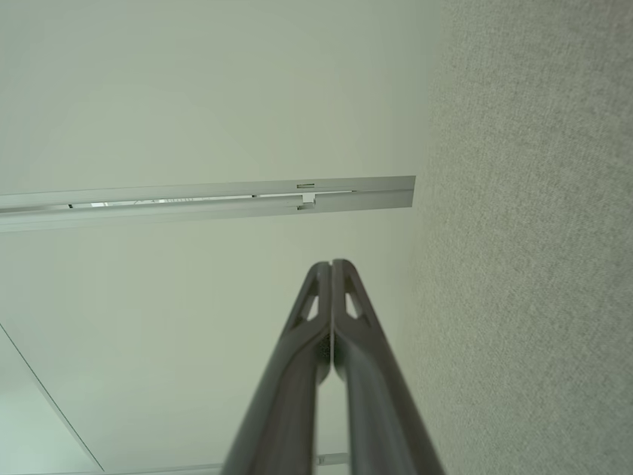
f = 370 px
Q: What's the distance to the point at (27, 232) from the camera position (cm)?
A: 77.9
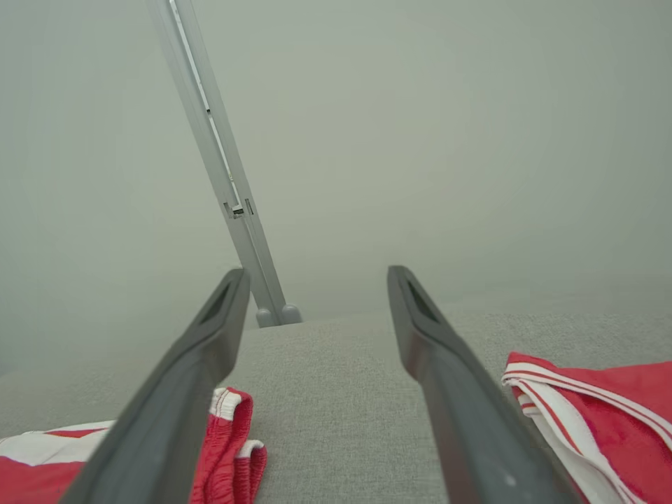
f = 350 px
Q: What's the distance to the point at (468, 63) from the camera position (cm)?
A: 58.7
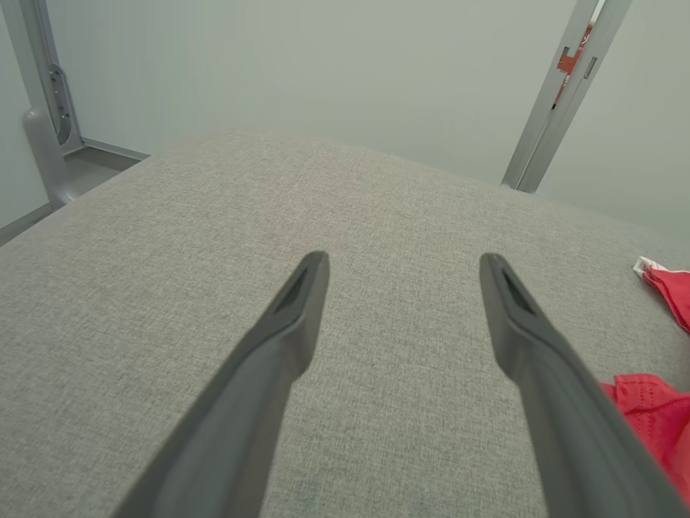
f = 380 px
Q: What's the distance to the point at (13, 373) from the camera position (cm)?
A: 19.7
